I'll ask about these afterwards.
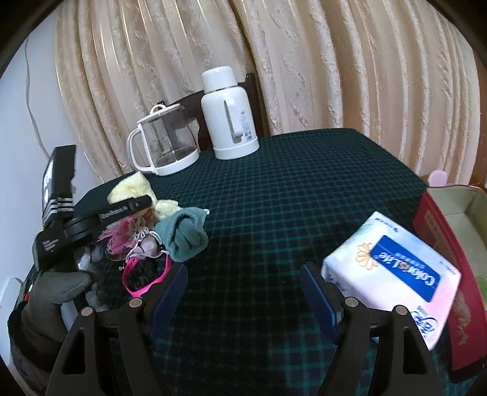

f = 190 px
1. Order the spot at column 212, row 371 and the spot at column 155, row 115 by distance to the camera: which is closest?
The spot at column 212, row 371, it seems.
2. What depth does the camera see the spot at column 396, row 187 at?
Roughly 9.7 inches from the viewpoint.
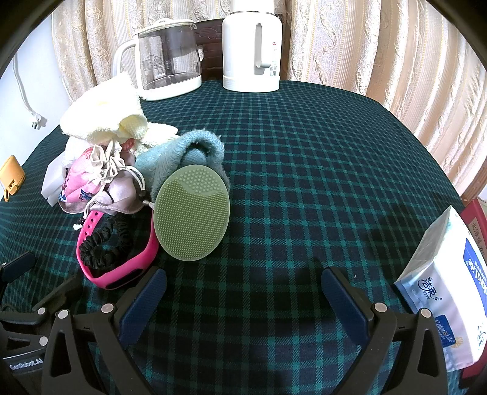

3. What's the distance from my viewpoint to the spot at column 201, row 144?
It's 4.5 inches away.
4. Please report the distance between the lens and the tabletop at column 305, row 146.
Maybe 7.8 inches.
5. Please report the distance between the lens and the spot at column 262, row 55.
Close to 9.6 inches.
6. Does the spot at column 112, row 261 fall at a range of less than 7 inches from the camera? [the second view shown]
Yes
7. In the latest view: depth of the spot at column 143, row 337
Close to 3.4 inches.
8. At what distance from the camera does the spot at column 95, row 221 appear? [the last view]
Around 5.2 inches.
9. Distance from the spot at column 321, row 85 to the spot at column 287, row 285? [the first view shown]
About 26.5 inches.
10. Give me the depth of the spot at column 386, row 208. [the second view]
Close to 5.7 inches.
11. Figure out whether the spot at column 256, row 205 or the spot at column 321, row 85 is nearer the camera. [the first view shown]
It's the spot at column 256, row 205.
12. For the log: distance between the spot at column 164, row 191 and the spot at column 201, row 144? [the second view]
Around 1.5 inches.
